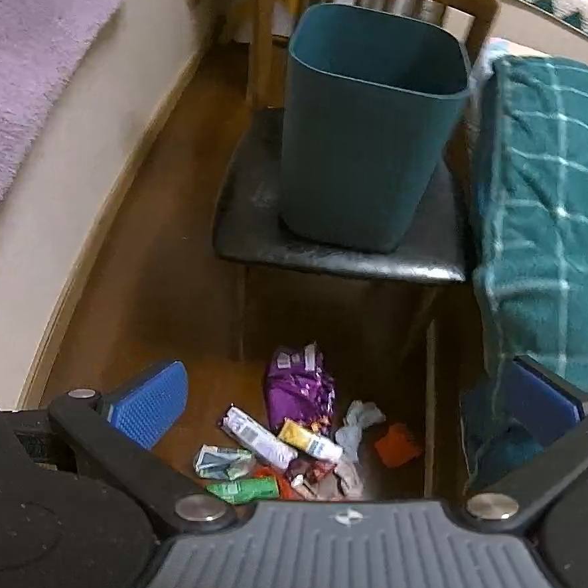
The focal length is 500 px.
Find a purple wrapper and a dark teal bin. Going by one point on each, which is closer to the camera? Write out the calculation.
Purple wrapper: pixel (298, 391), depth: about 101.6 cm
Dark teal bin: pixel (379, 164), depth: about 60.7 cm
Comparison: 60.7 < 101.6
Closer to the camera: dark teal bin
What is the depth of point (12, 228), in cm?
75.6
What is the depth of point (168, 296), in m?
1.148
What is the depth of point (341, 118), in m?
0.564
